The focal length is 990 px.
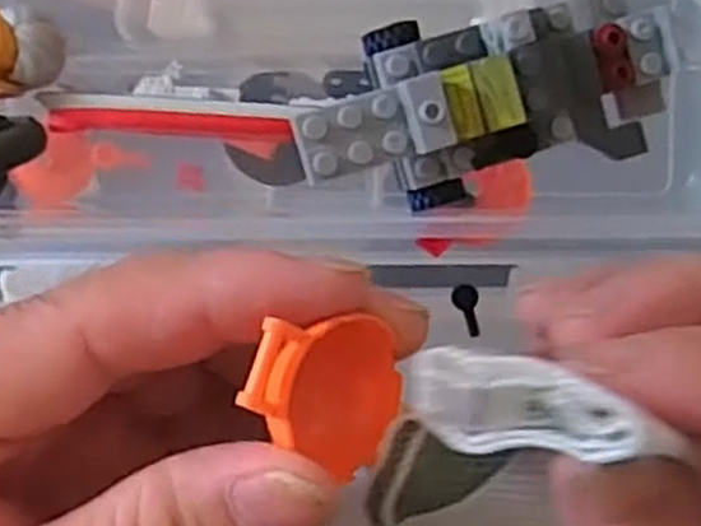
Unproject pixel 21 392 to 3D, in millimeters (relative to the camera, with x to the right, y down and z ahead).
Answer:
(-58, 23, 173)

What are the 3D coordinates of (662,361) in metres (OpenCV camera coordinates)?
(0.051, 0.016, 0.164)

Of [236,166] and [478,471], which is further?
[236,166]

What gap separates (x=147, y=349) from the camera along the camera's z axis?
0.173 meters

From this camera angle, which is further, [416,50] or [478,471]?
[416,50]

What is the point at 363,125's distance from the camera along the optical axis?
8.40 inches

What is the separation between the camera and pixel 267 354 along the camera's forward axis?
0.170 m

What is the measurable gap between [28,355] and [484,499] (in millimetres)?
89

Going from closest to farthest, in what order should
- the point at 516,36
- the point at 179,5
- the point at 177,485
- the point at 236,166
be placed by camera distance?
the point at 177,485 → the point at 516,36 → the point at 236,166 → the point at 179,5

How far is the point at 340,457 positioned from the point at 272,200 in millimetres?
108

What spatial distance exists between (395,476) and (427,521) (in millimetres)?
13

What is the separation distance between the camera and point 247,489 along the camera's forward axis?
17.0 centimetres

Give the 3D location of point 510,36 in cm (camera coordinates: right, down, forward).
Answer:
(3.5, -4.9, 21.5)

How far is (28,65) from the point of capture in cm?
22.6

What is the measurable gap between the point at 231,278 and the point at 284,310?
0.011 metres

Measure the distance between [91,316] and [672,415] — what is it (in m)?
0.099

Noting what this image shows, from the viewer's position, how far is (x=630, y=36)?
227 mm

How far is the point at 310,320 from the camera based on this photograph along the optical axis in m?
0.177

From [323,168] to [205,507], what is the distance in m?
0.076

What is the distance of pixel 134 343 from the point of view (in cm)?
17.2

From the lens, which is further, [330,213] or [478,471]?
[330,213]

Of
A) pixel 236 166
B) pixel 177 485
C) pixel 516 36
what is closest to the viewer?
pixel 177 485

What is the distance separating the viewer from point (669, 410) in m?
0.162
